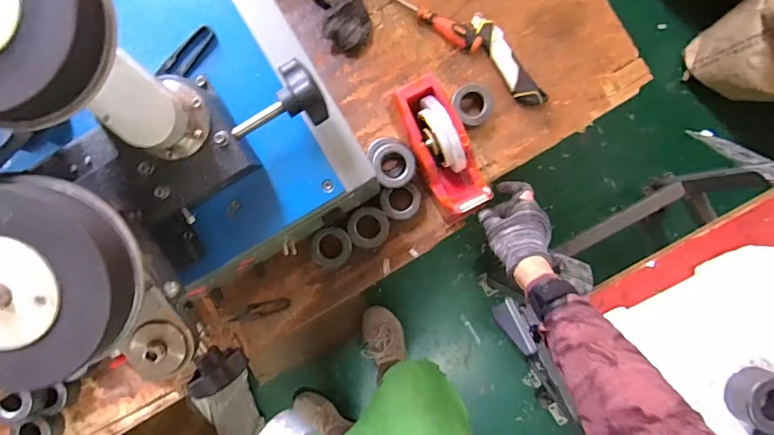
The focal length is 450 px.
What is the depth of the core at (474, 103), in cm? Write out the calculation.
Edge pixels: (463, 86), (483, 124)
Physical span across the line of sight: about 6.4 cm
Span in pixels = sqrt((483 - 463)^2 + (124 - 86)^2) = 43 px
Distance from the camera = focal length * physical span / span in pixels = 450 * 6.4 / 43 = 67.0 cm
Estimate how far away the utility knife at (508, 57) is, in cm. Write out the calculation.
Edge pixels: (474, 15), (537, 106)
Physical span across the line of sight: about 16.8 cm
Span in pixels = sqrt((537 - 474)^2 + (106 - 15)^2) = 111 px
Distance from the camera = focal length * physical span / span in pixels = 450 * 16.8 / 111 = 68.1 cm
